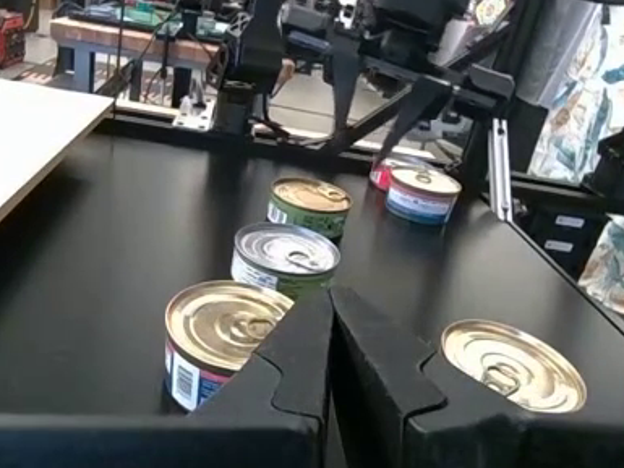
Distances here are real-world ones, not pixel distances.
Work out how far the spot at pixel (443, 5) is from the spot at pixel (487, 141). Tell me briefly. Approximately 43.4 cm.
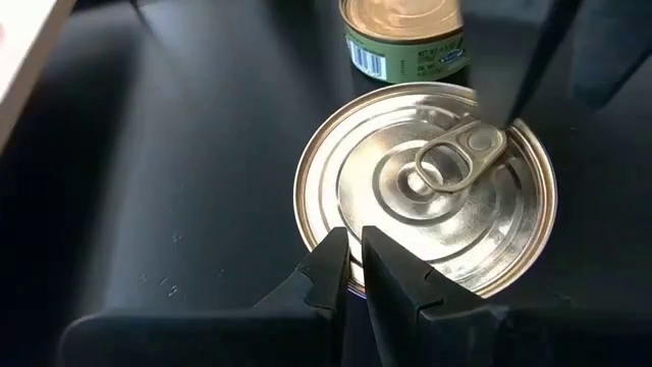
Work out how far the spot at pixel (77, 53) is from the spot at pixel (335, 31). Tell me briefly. Approximately 16.9 cm.
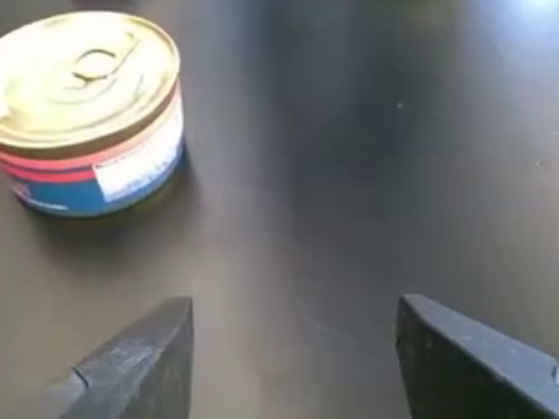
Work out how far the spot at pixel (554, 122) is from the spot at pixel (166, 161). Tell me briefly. Approximately 17.6 cm.
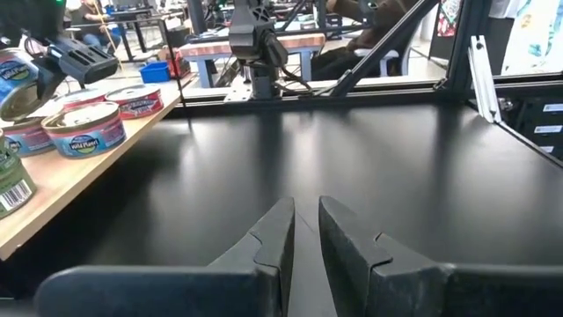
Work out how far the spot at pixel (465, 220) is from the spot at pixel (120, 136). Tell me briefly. Approximately 40.6 cm.
